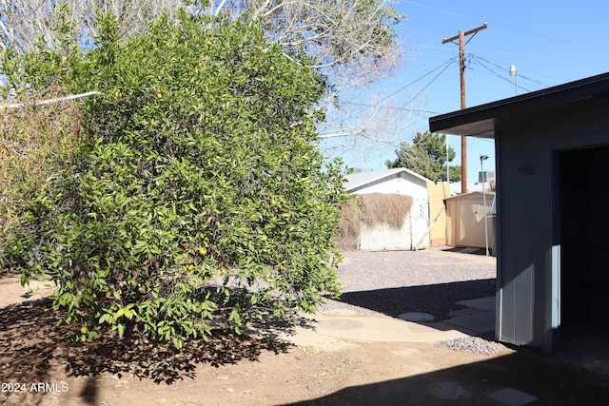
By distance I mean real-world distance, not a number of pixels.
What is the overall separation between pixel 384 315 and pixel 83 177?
572 cm

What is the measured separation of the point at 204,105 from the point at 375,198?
15.8m

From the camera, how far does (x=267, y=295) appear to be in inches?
177

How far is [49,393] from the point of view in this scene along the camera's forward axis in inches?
182

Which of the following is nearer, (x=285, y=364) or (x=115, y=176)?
(x=115, y=176)

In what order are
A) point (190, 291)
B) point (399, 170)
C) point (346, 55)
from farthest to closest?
point (399, 170), point (346, 55), point (190, 291)

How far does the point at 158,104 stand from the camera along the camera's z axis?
14.1 feet

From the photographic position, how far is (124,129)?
14.3ft

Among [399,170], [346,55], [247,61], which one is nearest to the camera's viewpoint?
[247,61]

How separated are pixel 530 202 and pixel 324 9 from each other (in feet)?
28.5

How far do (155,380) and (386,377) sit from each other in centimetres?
237

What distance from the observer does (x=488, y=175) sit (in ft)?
76.5

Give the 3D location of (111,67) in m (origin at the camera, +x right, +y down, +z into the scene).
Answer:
(-1.86, -1.31, 4.79)

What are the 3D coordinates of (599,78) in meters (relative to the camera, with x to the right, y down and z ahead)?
(2.80, -1.18, 4.70)

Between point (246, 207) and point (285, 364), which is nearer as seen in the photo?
point (246, 207)

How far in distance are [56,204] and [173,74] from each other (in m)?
1.56

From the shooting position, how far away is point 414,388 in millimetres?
4875

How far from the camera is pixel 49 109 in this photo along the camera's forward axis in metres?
4.27

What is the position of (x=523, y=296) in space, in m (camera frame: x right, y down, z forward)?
(2.69, 1.14, 6.09)

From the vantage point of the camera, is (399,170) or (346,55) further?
(399,170)

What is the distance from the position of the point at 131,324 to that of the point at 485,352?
435 cm

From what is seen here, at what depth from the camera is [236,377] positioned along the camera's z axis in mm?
5125

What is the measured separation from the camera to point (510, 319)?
6.24m
